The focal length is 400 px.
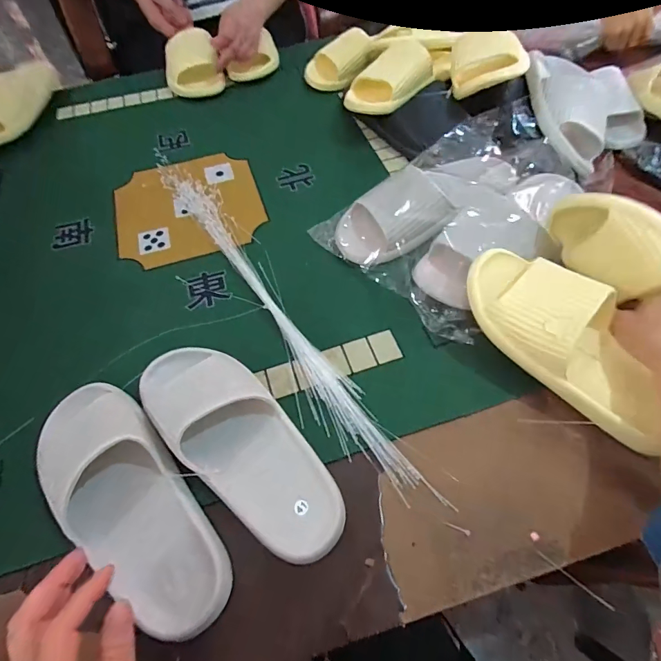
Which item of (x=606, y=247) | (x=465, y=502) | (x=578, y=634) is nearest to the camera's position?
(x=465, y=502)

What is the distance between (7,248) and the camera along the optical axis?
59.7 cm

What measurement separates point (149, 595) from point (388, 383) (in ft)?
0.962

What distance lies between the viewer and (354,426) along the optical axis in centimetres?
40.8

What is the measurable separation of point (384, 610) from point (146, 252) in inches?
20.75

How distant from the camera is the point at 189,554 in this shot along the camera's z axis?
344 millimetres

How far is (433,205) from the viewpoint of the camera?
490 mm

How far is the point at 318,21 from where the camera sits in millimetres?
1078

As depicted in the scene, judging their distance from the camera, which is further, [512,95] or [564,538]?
[512,95]

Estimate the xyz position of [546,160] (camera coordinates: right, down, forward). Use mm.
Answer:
(273, -214, 504)

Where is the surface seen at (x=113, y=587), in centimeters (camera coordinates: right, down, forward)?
(-18.1, 21.4, 33.2)

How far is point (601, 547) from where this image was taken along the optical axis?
342mm

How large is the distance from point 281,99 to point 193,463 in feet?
2.309

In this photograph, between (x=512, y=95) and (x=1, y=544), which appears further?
(x=512, y=95)

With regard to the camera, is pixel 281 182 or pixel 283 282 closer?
pixel 283 282

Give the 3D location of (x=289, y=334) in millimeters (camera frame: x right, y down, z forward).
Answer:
(-47, 4, 458)

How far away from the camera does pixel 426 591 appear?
33.6 cm

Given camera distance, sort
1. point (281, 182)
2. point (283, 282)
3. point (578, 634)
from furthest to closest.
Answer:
point (578, 634) > point (281, 182) > point (283, 282)

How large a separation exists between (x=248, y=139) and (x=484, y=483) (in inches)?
25.82

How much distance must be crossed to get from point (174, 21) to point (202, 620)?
1045 millimetres

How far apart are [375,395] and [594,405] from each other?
0.208 meters

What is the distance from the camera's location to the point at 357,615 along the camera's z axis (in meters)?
0.331

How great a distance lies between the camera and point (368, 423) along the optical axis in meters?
0.407
